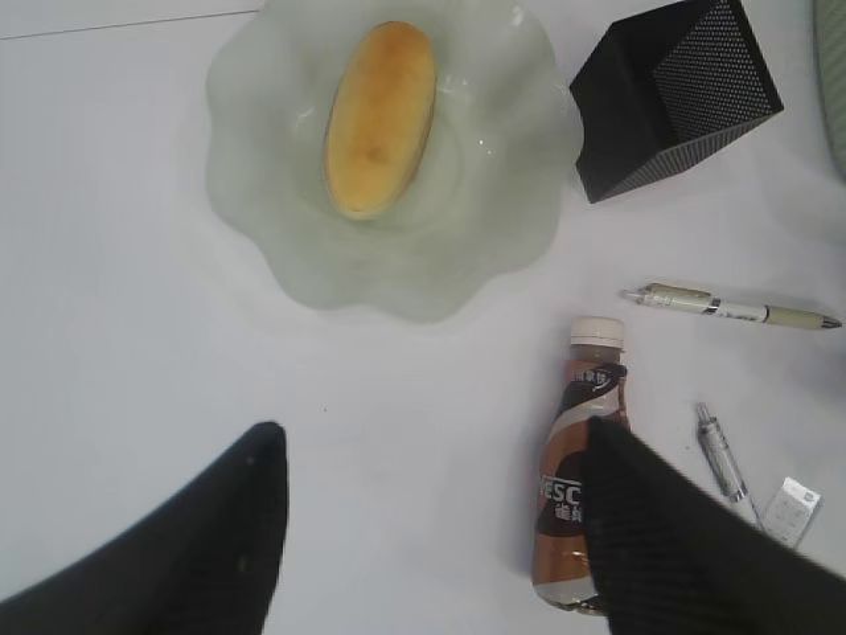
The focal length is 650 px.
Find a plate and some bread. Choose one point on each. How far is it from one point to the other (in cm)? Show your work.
Plate: at (266, 173), depth ≈ 39.6 cm
Bread: at (380, 117), depth ≈ 36.1 cm
Offset in the image plane ≈ 7.6 cm
Depth offset = 39.6 - 36.1 = 3.5 cm
Straight-line distance = sqrt(offset in the image plane^2 + depth offset^2) = sqrt(7.6^2 + 3.5^2) = 8.4 cm
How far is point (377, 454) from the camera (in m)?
0.41
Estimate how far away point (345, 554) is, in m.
0.40
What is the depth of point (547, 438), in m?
0.39
